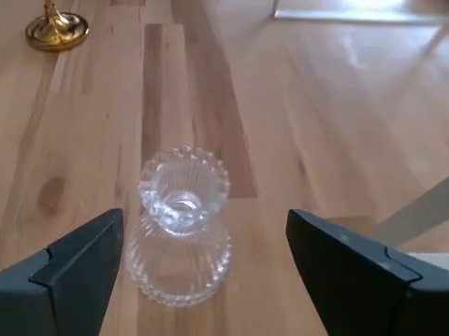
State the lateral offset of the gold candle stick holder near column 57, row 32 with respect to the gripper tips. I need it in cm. Left 14.4 cm
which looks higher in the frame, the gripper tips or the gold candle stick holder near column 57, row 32 The gold candle stick holder near column 57, row 32
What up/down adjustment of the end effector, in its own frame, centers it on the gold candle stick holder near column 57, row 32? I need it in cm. Up 8.0 cm
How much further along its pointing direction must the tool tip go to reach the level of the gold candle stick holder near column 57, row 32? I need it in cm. 25.3 cm
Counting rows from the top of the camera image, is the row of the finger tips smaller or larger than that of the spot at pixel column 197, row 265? Smaller
